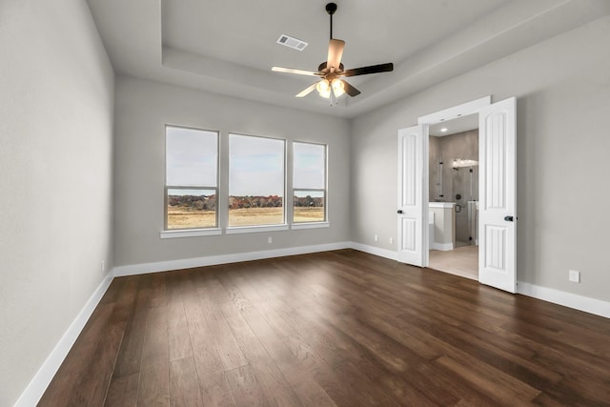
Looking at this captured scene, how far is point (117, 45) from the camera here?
3.19 m

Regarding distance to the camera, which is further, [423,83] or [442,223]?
[442,223]

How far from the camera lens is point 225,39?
3.62m

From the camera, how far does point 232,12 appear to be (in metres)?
3.10

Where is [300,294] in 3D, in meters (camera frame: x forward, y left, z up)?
(3.30, 0.05, -1.12)

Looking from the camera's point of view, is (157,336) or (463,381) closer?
(463,381)

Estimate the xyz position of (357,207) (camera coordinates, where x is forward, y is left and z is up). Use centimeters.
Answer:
(602, -120, -9)

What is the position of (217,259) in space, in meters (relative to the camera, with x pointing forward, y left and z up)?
(4.70, 1.54, -0.99)

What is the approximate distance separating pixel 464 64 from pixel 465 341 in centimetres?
346

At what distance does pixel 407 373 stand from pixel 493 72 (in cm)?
385

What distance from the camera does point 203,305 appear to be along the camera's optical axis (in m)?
2.95

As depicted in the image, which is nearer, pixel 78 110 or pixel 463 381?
pixel 463 381

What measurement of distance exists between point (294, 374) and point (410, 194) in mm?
3732

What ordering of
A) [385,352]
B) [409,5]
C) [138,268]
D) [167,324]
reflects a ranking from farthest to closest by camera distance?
[138,268]
[409,5]
[167,324]
[385,352]

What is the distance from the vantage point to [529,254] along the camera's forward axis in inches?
128

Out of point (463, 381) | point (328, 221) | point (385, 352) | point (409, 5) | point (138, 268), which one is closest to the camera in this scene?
point (463, 381)

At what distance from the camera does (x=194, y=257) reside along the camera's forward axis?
450 cm

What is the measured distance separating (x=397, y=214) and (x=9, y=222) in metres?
4.83

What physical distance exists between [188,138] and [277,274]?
8.95 ft

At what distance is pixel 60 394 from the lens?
1608 millimetres

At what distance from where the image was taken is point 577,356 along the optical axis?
6.52 feet

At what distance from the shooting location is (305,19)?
320cm

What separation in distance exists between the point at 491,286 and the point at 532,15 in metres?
3.13
